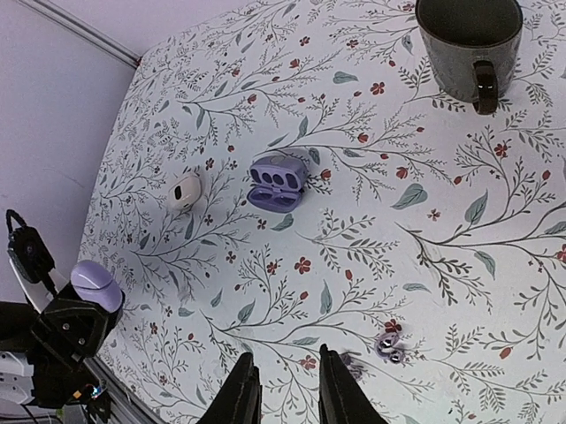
How far does the spot at pixel (x=443, y=281) lie from the point of view of this shot?
(1) 221 mm
(2) 474 mm
(3) 1018 mm
(4) 2186 mm
Answer:
1
From the camera, how far is the spot at pixel (x=448, y=242)?
(1) 226 mm
(2) 142 mm
(3) 89 mm
Answer:
1
What's the depth of the spot at pixel (x=106, y=149) in this frame?
(1) 613 mm
(2) 304 mm
Answer:
1
The spot at pixel (x=153, y=37) is how far from the spot at pixel (x=448, y=242)?
(1) 1513 mm
(2) 739 mm
Answer:
2
Figure out the depth difference between the spot at pixel (x=153, y=37) and the closer spot at pixel (x=187, y=306)
(1) 241 mm
(2) 633 mm
(3) 149 mm
(4) 391 mm
Answer:
1
For this image, determine the depth of the spot at pixel (x=479, y=153).
(1) 50 mm
(2) 225 mm
(3) 107 mm
Answer:
2
Work out how far the spot at pixel (x=74, y=327) is from the camera's viewpoint.
(1) 132 mm
(2) 220 mm
Answer:
2
